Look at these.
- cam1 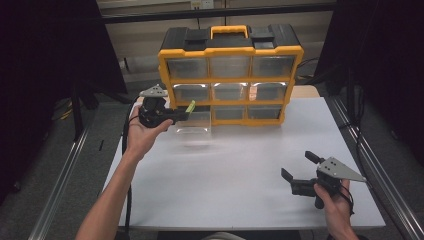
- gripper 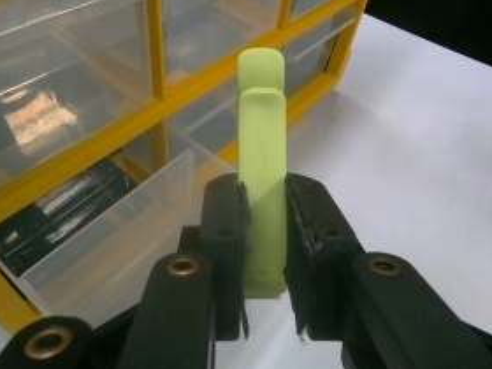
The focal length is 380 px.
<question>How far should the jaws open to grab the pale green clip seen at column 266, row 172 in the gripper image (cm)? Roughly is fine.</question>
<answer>1</answer>
